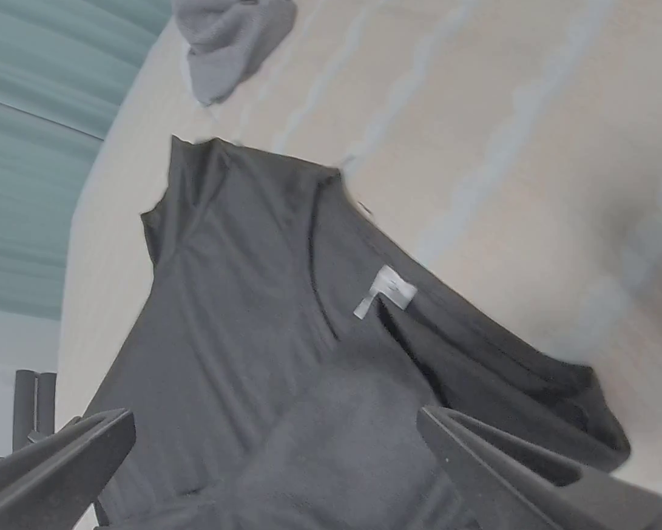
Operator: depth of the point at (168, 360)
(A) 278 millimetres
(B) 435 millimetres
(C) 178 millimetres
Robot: (A) 278 millimetres
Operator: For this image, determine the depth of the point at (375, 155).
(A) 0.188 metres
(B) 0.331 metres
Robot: (A) 0.188 metres
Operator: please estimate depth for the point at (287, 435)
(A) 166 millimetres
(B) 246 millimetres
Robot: (A) 166 millimetres
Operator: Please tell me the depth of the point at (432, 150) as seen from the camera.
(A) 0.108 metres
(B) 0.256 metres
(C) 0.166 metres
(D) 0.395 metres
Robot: (C) 0.166 metres
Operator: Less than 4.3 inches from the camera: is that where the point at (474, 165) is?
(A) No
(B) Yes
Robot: (A) No
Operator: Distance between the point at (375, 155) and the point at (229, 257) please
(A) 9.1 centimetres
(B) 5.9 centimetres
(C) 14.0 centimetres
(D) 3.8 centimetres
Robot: (C) 14.0 centimetres
